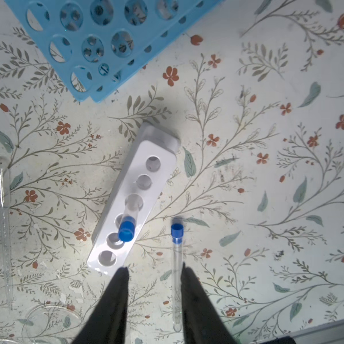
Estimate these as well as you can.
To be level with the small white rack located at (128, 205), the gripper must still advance 8.7cm.
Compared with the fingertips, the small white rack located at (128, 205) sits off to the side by 2.4cm to the left.
